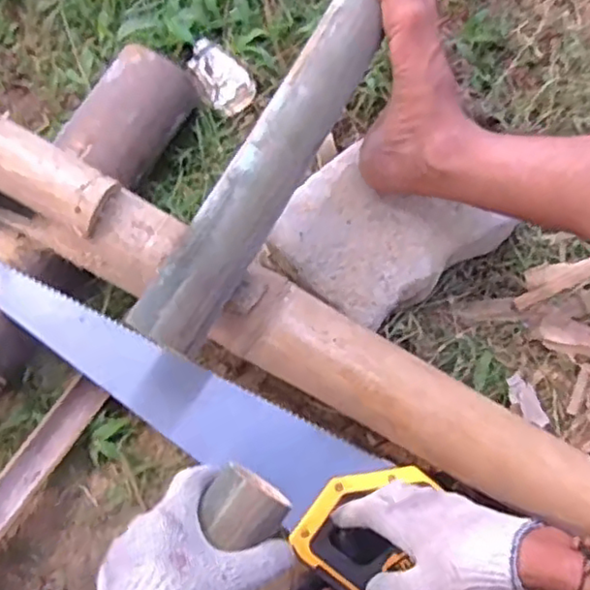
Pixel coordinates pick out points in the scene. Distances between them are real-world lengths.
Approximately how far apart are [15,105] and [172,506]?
62.1cm

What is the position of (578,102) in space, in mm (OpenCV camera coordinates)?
(342, -232, 781)

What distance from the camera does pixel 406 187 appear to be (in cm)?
66.6

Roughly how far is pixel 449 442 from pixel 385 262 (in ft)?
0.66

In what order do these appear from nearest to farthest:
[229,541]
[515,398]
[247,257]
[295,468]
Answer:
[229,541] → [247,257] → [295,468] → [515,398]

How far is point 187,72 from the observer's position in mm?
855

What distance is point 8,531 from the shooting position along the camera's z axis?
0.73 meters

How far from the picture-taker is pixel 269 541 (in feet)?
1.69

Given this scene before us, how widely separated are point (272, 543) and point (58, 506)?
0.33m

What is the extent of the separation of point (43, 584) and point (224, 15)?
0.70 metres

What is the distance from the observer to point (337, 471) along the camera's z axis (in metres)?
0.67

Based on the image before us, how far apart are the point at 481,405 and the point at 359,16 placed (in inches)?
15.53

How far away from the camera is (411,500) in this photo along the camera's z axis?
0.55 m

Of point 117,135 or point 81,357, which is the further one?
point 117,135

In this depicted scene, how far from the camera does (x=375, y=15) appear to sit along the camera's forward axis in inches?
25.00

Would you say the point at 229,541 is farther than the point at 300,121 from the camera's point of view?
No

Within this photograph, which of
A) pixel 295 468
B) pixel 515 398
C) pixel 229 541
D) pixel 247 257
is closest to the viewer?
pixel 229 541

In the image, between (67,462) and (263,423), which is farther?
(67,462)

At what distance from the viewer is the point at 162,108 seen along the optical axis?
30.98 inches

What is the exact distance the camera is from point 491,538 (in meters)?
0.48

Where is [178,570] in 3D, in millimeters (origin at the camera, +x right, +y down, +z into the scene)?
(-83, 196, 469)

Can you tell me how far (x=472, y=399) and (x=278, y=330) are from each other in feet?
0.68

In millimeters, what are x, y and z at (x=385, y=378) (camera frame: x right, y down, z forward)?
(88, 81, 633)
